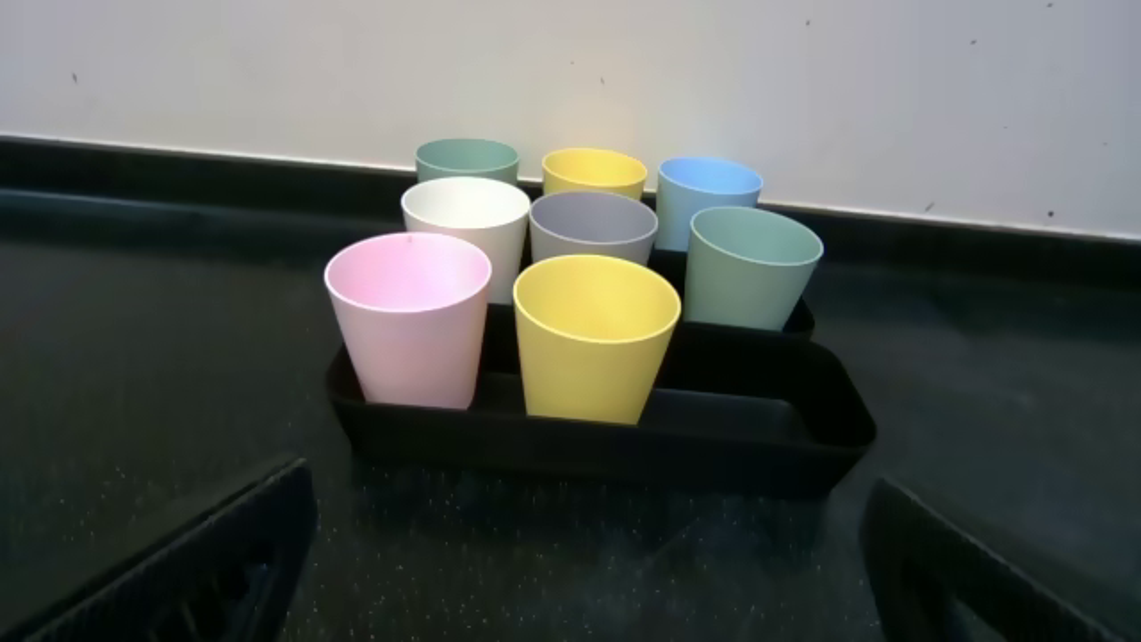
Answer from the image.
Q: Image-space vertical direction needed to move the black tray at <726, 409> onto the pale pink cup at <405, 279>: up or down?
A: up
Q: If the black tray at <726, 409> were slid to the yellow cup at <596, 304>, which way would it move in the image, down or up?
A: up
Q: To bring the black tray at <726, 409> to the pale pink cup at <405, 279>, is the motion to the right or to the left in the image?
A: left
